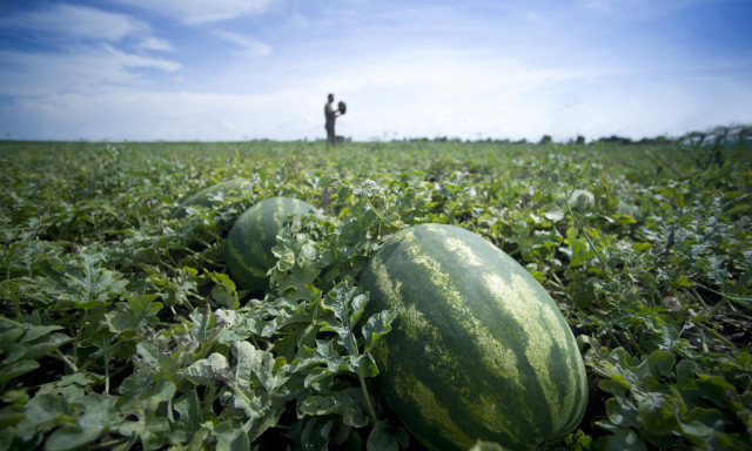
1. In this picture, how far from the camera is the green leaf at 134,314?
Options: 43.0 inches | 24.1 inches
24.1 inches
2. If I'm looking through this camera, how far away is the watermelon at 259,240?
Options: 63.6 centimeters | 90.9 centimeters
90.9 centimeters
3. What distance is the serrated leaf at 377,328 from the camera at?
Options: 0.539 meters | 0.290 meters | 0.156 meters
0.539 meters
